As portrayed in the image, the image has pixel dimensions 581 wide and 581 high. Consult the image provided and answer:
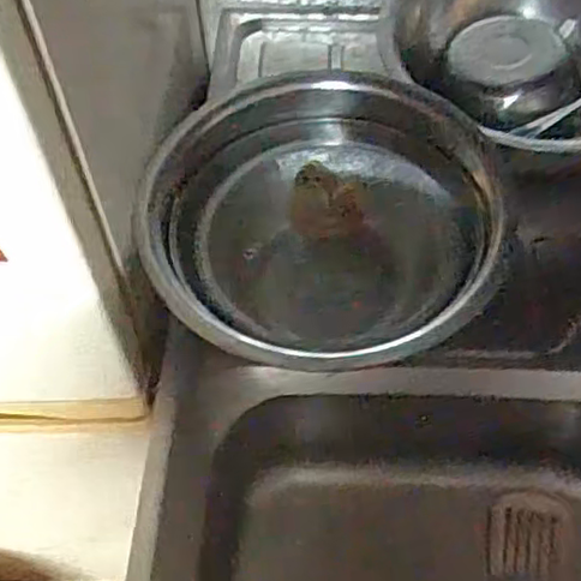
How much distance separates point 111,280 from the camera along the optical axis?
65.4 cm

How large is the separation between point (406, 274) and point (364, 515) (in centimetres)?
26.4

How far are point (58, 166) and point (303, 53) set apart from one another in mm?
558

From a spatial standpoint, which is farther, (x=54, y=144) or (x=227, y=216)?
(x=227, y=216)

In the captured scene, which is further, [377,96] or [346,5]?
[346,5]

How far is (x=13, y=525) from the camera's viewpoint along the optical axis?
4.382ft

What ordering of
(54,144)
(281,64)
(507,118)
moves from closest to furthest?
1. (54,144)
2. (507,118)
3. (281,64)

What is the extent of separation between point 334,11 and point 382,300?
0.47 meters

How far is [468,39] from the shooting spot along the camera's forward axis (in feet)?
2.92

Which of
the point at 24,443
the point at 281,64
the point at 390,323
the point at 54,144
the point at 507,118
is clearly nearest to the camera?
the point at 54,144

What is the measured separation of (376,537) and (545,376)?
0.24m

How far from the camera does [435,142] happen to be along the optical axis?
0.79 m

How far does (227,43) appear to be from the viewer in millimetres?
1062

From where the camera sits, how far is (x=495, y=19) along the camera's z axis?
891mm

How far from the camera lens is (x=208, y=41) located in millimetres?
1063

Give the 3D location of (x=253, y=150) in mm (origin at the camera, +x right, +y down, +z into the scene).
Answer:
(-36, -139, 790)

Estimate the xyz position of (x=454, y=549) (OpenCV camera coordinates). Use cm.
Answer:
(17.2, 27.1, 82.5)

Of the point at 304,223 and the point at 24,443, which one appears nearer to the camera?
the point at 304,223

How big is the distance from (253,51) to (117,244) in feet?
1.38

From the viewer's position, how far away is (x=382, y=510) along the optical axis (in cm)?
84.3

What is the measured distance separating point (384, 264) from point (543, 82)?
27.9 cm

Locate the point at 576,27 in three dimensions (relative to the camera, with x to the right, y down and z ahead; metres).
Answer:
(0.351, -0.323, 0.958)

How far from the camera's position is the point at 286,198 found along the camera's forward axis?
2.634 ft
